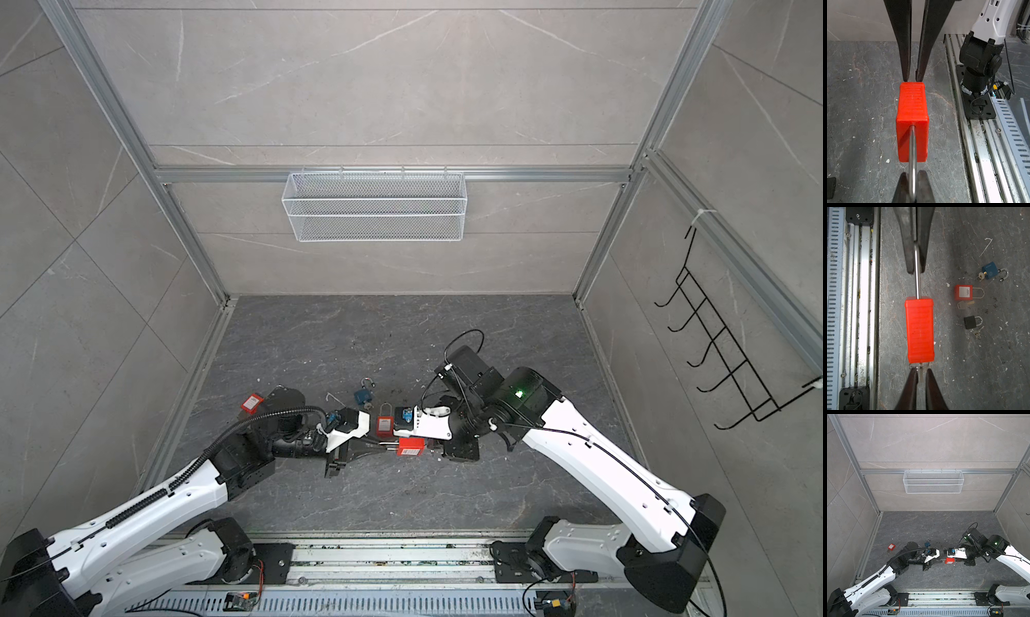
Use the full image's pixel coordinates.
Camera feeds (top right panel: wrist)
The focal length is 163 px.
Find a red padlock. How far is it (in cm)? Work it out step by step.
Location: (912, 114)
Edges: (895, 122), (929, 122)
Size in pixels = 929 - 895 = 34 px
Actual size ≈ 2.0 cm
Distance from the camera = focal length * actual size / size in pixels = 163 * 2.0 / 34 = 9.6 cm
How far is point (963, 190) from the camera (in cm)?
29.0
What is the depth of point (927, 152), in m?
0.11
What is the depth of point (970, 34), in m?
0.36
